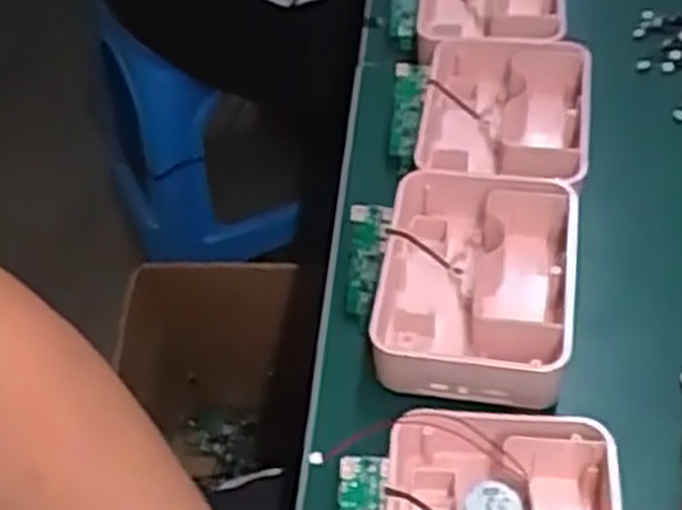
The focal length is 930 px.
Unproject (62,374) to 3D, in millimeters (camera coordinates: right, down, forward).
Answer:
(-111, 48, 374)

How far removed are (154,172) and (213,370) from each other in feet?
0.96

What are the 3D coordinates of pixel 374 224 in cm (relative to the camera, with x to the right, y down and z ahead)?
(1.8, -1.7, 51.8)

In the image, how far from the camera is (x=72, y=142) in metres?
1.94

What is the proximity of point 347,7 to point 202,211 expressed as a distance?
42.7 centimetres

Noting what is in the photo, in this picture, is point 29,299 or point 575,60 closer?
point 29,299

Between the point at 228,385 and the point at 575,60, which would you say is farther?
the point at 228,385

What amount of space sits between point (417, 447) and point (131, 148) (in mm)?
954

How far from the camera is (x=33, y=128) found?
6.406 feet

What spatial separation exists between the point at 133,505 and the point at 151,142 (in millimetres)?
967

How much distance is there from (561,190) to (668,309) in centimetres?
8.9

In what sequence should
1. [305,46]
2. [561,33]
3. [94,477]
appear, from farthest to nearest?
[305,46] → [561,33] → [94,477]

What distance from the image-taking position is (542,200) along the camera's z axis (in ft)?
1.70

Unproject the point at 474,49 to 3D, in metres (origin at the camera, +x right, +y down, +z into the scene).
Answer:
(0.088, -0.135, 0.611)

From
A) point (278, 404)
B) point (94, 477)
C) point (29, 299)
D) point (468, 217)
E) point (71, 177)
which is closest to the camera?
point (94, 477)

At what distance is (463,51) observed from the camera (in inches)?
24.07

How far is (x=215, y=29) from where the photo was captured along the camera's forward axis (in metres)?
1.06

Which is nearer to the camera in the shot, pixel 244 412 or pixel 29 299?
pixel 29 299

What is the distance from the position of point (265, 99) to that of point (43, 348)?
73.8 cm

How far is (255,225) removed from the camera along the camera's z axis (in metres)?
1.42

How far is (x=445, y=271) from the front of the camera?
1.739 feet

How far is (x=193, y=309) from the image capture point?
115.9 centimetres

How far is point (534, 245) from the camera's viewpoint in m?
0.54
